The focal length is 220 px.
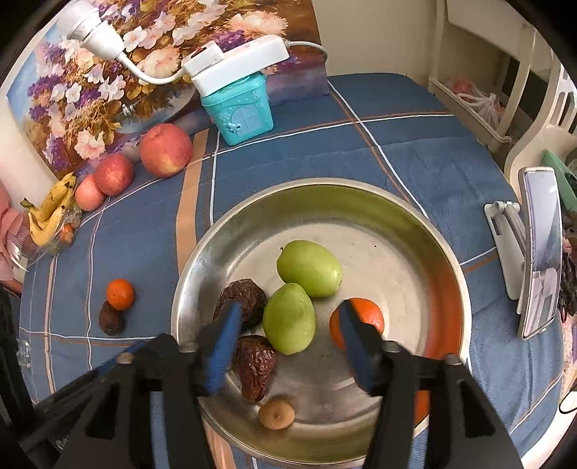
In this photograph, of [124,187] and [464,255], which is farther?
[124,187]

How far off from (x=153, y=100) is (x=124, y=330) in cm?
33.3

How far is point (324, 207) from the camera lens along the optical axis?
7.56 inches

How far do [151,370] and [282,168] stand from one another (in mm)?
218

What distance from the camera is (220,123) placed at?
0.770ft

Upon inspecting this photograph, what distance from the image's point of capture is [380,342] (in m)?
0.07

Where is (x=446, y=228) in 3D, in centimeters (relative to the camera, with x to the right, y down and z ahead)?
(15.5, -1.8, 17.4)

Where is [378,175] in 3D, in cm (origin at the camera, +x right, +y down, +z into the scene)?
(9.6, -7.6, 21.1)

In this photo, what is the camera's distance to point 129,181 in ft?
0.96

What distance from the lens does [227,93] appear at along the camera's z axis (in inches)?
7.90

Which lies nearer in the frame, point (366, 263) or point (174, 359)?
point (174, 359)

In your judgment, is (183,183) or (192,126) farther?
(192,126)

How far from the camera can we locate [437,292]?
0.469 feet

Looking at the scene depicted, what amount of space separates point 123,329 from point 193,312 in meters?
0.12

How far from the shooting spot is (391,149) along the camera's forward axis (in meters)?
0.22

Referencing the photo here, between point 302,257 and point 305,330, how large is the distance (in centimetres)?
5.0

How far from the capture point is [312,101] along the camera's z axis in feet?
0.94
